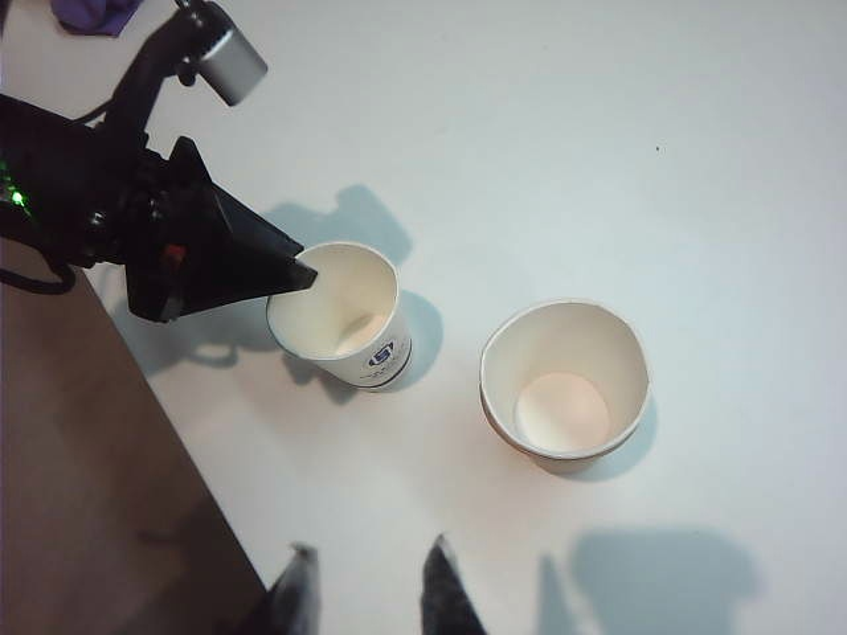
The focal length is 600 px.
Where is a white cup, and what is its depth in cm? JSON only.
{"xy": [342, 324], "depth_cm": 40.0}
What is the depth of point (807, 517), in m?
0.314
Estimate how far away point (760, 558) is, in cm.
31.1
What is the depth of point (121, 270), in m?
0.471
